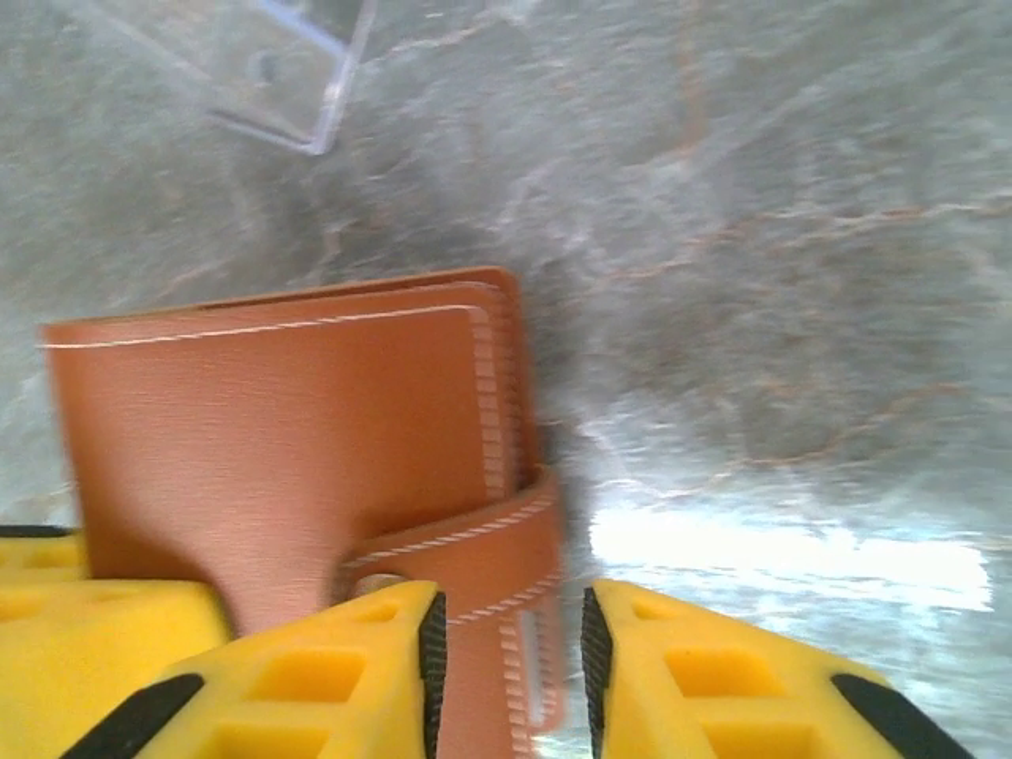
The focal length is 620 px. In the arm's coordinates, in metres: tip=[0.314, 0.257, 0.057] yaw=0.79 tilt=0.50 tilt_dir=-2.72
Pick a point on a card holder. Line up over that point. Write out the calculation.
Card holder: pixel (285, 427)
Going straight down, the gripper lands at: (601, 499)
Gap right in the picture ≈ -0.042 m
Gap up in the picture ≈ 0.022 m
Picture right, in the arm's axes = (cos(yaw), sin(yaw)) = (cos(0.79), sin(0.79)) = (0.704, 0.710)
Picture up, in the arm's axes = (-sin(yaw), cos(yaw)) = (-0.710, 0.704)
Move = gap right × picture right + gap up × picture up = -0.042 × (0.704, 0.710) + 0.022 × (-0.710, 0.704) = (-0.045, -0.014) m
New position = tip + move = (0.314, 0.257) + (-0.045, -0.014) = (0.269, 0.243) m
Length of the move = √((-0.045)² + (-0.014)²) = 0.047 m
Lined up already (within 0.02 m)? 0.047 ≥ 0.02, so no
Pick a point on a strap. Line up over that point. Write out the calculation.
Strap: pixel (483, 554)
Going straight down, the gripper lands at: (601, 499)
Gap right in the picture ≈ -0.011 m
Gap up in the picture ≈ 0.000 m
Picture right, in the arm's axes = (cos(yaw), sin(yaw)) = (cos(0.79), sin(0.79)) = (0.704, 0.710)
Picture up, in the arm's axes = (-sin(yaw), cos(yaw)) = (-0.710, 0.704)
Move = gap right × picture right + gap up × picture up = -0.011 × (0.704, 0.710) + 0.000 × (-0.710, 0.704) = (-0.008, -0.008) m
New position = tip + move = (0.314, 0.257) + (-0.008, -0.008) = (0.306, 0.249) m
Length of the move = √((-0.008)² + (-0.008)²) = 0.011 m
Lined up already (within 0.02 m)? 0.011 < 0.02, so yes
